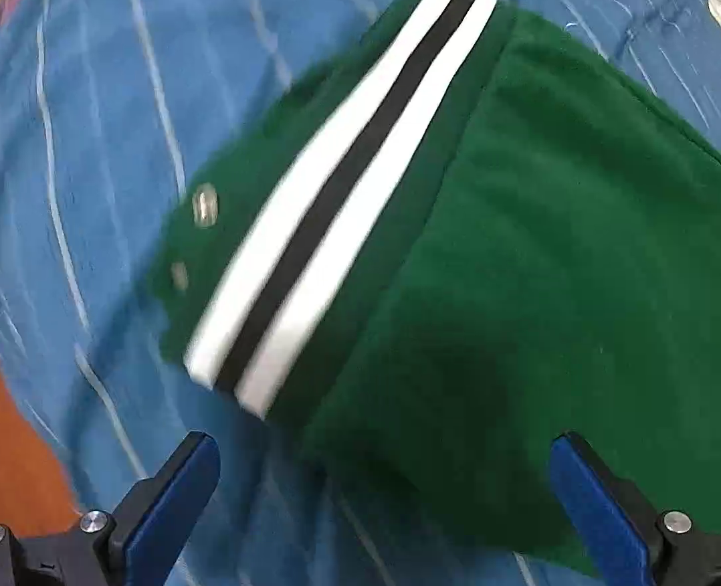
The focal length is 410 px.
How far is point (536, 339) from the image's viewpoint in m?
0.161

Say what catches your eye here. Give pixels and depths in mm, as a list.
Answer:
- blue striped bedsheet (112, 129): 163 mm

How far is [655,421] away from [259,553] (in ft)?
0.667

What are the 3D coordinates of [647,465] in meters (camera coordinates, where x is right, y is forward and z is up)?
(0.151, 0.163, -0.090)

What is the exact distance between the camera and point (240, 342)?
14.6 centimetres

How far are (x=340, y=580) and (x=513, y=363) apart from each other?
0.119 metres

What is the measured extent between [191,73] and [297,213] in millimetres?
104

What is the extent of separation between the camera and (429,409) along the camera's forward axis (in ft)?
0.500

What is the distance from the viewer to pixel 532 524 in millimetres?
154

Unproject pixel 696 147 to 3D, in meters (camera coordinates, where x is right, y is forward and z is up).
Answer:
(0.216, 0.187, 0.099)

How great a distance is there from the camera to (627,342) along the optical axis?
0.167 metres

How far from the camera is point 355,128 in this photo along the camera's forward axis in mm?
160

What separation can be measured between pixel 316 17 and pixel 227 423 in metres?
0.205

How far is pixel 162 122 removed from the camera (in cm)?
16.7

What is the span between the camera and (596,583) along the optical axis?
160 millimetres
